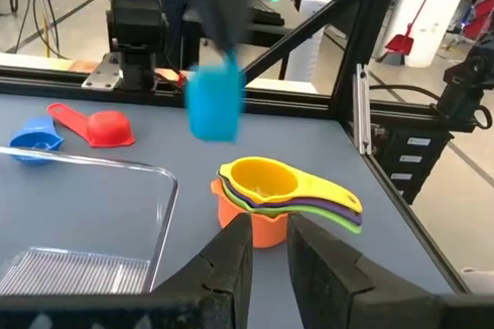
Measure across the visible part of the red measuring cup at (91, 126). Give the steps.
Physical size ~ 10.3 cm
Edge pixels: (59, 122), (131, 132)
Size in the image = sqrt((131 - 59)**2 + (132 - 122)**2) = 73 px
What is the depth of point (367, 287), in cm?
6.0
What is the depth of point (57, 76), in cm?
55.5
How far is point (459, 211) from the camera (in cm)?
179.1
